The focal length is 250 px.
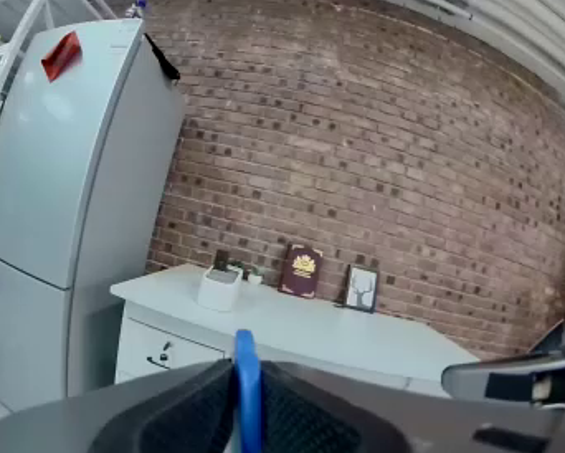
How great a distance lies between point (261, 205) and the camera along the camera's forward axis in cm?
118.5

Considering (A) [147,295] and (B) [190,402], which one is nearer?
(B) [190,402]

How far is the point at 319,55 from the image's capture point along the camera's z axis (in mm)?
1226

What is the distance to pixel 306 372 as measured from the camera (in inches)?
3.83

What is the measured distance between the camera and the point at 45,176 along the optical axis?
538mm

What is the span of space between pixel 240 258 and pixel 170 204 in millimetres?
448

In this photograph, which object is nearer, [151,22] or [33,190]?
[33,190]

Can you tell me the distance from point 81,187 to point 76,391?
0.759 meters

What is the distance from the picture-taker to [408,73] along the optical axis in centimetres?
124.2

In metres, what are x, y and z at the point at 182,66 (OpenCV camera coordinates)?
(-0.532, -0.908, 1.200)

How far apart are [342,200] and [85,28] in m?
1.247

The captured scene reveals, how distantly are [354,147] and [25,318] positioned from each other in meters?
1.536

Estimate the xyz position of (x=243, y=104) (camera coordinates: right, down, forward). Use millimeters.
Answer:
(-186, -625, 1201)

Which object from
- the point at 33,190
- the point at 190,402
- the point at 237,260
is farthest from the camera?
the point at 237,260

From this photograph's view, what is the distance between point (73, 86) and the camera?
545 mm

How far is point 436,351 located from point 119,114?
4.352 feet

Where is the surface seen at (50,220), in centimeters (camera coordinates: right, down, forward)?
(-66.6, -2.4, 54.0)

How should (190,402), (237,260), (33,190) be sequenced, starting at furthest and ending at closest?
1. (237,260)
2. (33,190)
3. (190,402)

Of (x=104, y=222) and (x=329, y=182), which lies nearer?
(x=104, y=222)

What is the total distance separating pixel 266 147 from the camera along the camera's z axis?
119.6cm

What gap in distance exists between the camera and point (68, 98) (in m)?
0.544

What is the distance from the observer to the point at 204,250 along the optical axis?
1167 millimetres

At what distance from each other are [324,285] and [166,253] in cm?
80.2
